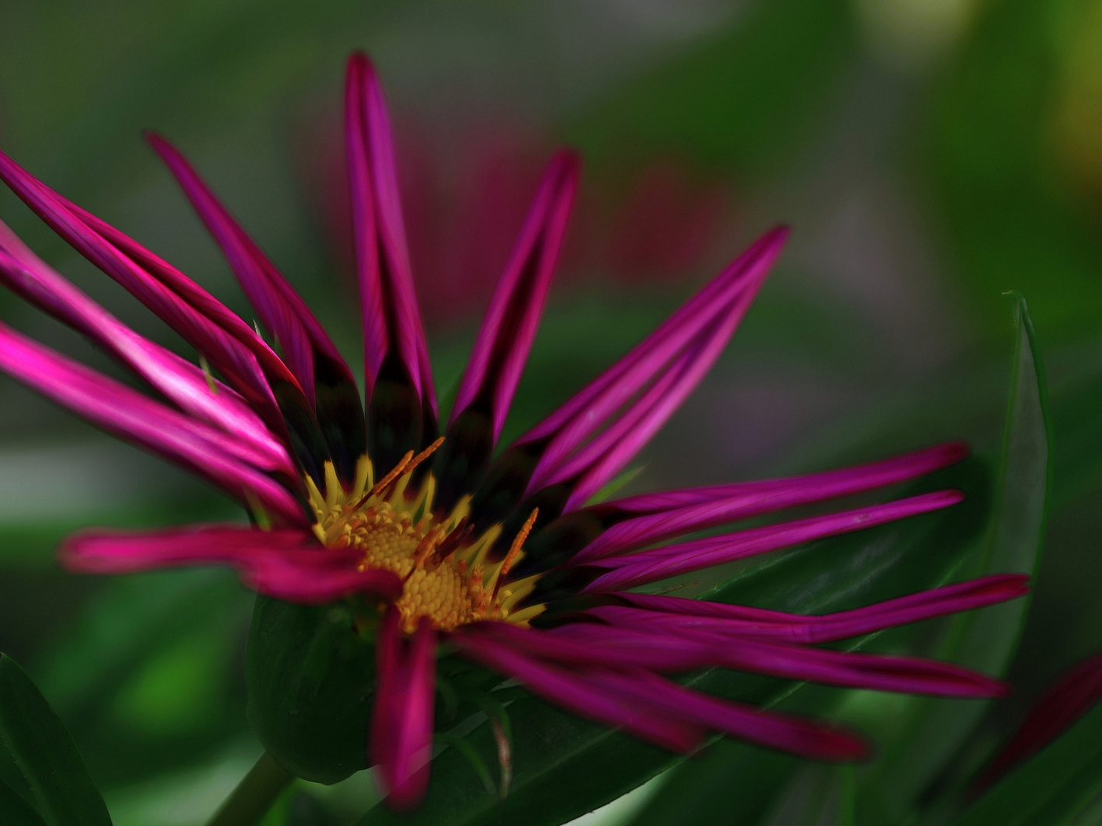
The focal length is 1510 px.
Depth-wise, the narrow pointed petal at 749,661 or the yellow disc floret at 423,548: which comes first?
The narrow pointed petal.
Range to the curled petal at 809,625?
8.9 cm.
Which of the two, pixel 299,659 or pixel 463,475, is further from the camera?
Pixel 463,475.
